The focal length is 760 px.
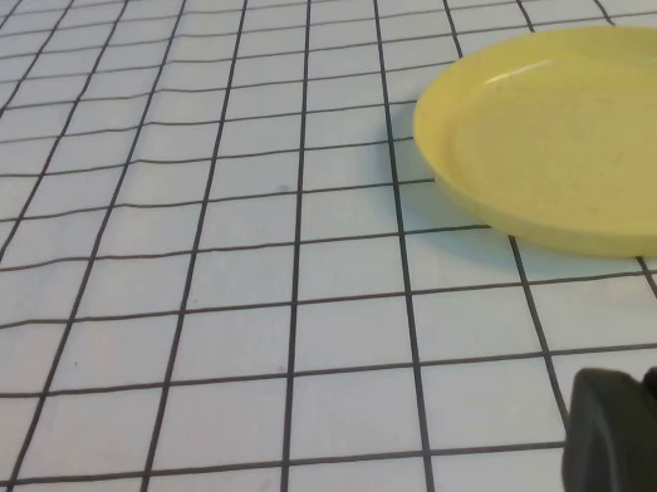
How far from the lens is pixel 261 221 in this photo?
372 mm

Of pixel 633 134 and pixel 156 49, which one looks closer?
pixel 633 134

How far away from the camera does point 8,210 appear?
0.411m

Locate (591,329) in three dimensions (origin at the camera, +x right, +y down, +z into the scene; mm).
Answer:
(100, 32, 290)

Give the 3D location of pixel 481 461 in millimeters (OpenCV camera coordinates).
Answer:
(51, 72, 252)

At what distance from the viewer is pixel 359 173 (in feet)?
1.289

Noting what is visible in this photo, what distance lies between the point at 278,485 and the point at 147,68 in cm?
35.1

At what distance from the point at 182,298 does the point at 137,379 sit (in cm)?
4.7

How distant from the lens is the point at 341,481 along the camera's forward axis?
0.830 feet

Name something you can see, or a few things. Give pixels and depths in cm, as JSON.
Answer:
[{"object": "bare dish", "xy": [588, 136], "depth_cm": 38.6}]

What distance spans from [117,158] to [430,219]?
0.624 ft

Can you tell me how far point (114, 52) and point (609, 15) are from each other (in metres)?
0.339

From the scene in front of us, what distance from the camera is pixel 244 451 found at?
0.268 m

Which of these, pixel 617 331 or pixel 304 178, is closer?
pixel 617 331

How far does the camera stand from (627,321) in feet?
0.952

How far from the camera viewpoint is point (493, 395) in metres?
0.272

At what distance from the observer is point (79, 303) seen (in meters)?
0.343

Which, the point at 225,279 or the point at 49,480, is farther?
the point at 225,279
